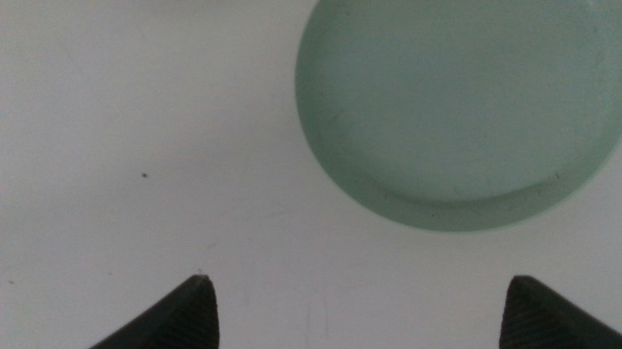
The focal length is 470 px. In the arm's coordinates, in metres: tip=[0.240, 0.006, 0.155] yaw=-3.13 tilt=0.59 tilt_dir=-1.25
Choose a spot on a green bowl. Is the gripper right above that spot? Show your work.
Green bowl: at (470, 109)
Where the gripper would land: (399, 301)
Gap right in the image ≈ 0.044 m
Gap up in the image ≈ 0.108 m
Image right, in the arm's axes = (cos(yaw), sin(yaw)) = (cos(-3.13), sin(-3.13)) = (-1.000, -0.012)
Image up, in the arm's axes = (-sin(yaw), cos(yaw)) = (0.012, -1.000)
Move = gap right × image right + gap up × image up = 0.044 × (-1.000, -0.012) + 0.108 × (0.012, -1.000) = (-0.043, -0.109) m
Target = tip + move = (0.240, 0.006) + (-0.043, -0.109) = (0.197, -0.103) m
Length of the move = √((-0.043)² + (-0.109)²) = 0.117 m
Lined up (within 0.02 m)? 0.117 ≥ 0.02, so no
